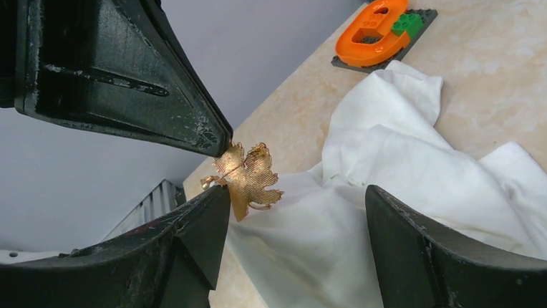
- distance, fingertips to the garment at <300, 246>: 1 inch
